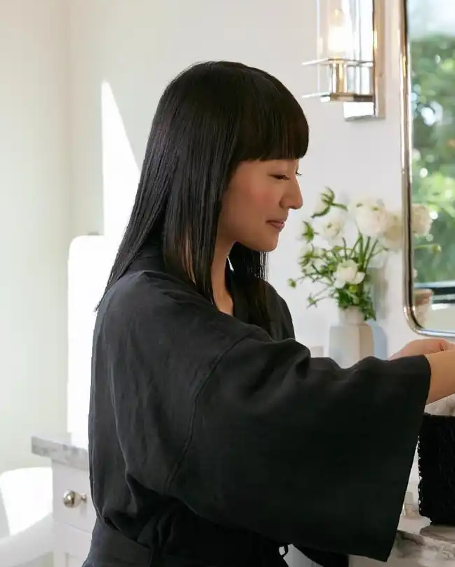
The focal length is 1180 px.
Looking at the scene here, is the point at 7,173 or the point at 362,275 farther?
the point at 7,173

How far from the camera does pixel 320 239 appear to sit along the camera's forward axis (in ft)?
7.82

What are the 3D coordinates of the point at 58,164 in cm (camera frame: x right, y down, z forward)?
(-46, -33, 329)

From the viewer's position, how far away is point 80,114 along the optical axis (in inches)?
129

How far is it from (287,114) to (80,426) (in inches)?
66.5

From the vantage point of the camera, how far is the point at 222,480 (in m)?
1.29

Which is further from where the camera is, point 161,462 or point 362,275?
point 362,275

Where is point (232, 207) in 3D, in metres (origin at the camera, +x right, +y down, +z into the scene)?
(0.01, -0.09, 1.49)

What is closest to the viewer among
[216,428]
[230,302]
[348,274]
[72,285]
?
[216,428]

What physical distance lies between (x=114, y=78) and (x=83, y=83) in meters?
0.19

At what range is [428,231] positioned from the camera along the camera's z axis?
6.66 ft

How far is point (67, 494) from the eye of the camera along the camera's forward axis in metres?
2.12

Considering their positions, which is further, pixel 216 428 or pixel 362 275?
pixel 362 275

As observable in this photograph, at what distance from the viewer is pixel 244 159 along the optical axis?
1470mm

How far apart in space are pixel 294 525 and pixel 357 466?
96 mm

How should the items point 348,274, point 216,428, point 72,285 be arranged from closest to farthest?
point 216,428 → point 348,274 → point 72,285

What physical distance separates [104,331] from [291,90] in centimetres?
112

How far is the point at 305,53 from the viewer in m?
2.40

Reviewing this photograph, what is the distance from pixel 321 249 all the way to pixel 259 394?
38.8 inches

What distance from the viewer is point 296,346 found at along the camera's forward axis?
1331 mm

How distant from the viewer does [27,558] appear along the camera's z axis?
2.51 meters

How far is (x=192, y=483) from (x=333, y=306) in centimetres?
109

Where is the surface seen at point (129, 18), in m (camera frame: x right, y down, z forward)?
(-0.24, -0.66, 3.00)
